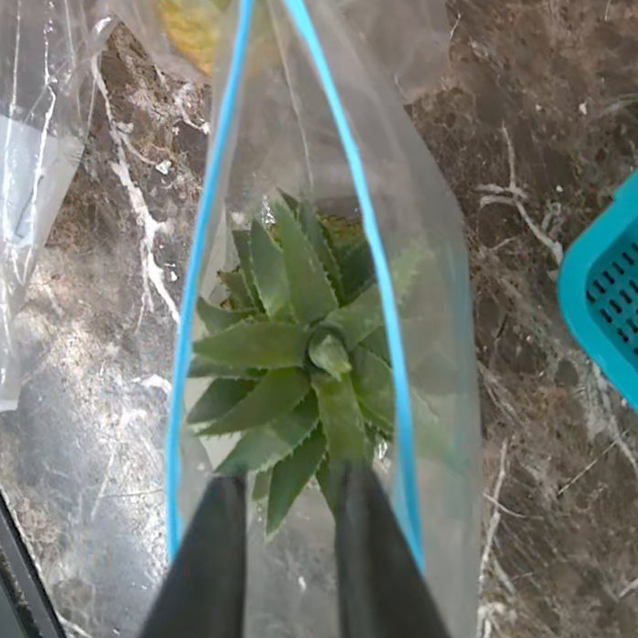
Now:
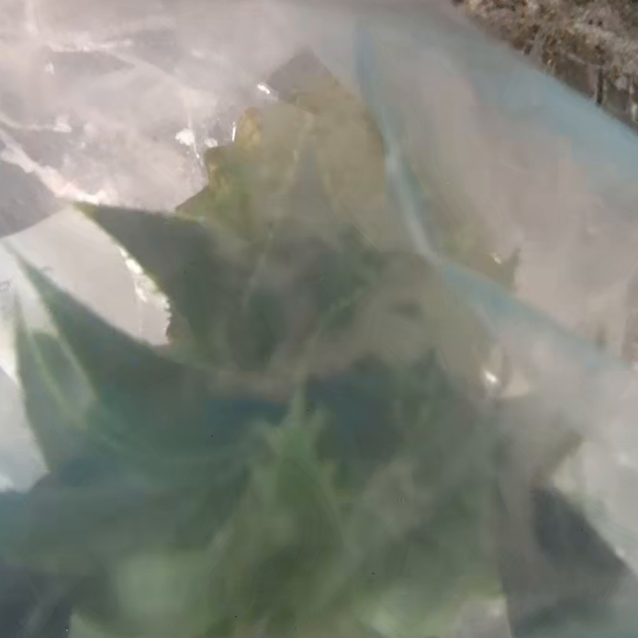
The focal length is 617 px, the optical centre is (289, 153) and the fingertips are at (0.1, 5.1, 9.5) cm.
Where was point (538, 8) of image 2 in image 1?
[484, 257]
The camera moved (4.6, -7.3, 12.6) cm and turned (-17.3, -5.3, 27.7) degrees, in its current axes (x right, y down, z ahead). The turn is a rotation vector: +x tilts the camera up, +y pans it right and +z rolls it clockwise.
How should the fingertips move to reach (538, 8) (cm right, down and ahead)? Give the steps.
Same point in image 1: (484, 257)
Lens distortion: small, but non-square pixels can throw off triangulation
Depth by eye ≈ 27.2 cm
Right of the camera ≈ 11.0 cm
Down from the camera ≈ -6.0 cm
Offset = (right, down, depth) − fingertips = (11.0, -6.0, 27.2) − (0.1, 5.1, 9.5) = (10.9, -11.1, 17.7) cm
Between the fingers? no
